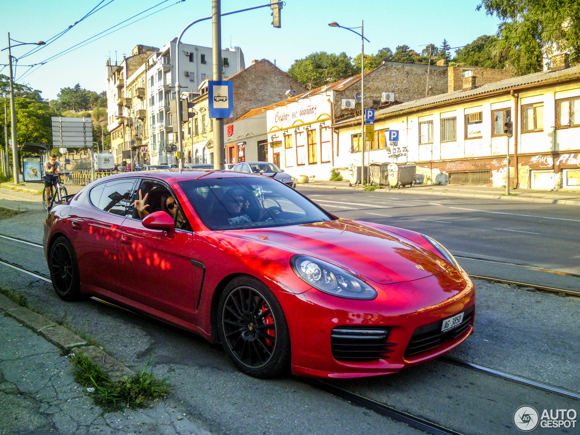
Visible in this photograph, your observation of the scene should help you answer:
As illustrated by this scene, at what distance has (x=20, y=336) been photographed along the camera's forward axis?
400 cm

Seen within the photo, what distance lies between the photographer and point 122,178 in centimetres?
499

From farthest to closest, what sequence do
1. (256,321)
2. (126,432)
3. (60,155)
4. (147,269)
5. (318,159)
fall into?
(60,155) → (318,159) → (147,269) → (256,321) → (126,432)

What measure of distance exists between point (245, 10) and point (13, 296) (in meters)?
10.5

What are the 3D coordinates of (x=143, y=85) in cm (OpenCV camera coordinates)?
(-2270, -2038, 7781)

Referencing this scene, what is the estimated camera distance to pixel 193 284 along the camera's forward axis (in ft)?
12.2

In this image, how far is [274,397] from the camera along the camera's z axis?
10.1ft

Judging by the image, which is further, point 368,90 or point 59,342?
point 368,90

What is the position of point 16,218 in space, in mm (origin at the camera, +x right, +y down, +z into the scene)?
(-7694, 19, 14164)

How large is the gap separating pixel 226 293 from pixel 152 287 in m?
0.95

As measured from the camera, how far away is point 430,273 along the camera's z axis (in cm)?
349

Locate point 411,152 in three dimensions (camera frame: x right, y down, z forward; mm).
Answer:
(7323, -3914, 30250)

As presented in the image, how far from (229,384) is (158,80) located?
71282 mm

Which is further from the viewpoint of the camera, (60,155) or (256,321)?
(60,155)

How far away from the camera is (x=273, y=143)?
44.9 metres

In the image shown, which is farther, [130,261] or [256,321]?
[130,261]

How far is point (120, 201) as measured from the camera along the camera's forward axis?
15.7ft

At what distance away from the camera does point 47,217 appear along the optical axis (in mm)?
5812

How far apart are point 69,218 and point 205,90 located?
174 feet

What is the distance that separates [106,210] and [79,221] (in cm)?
41

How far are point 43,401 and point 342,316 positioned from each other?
1.83m

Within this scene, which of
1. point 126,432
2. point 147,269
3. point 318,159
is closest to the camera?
point 126,432

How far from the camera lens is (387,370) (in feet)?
9.91
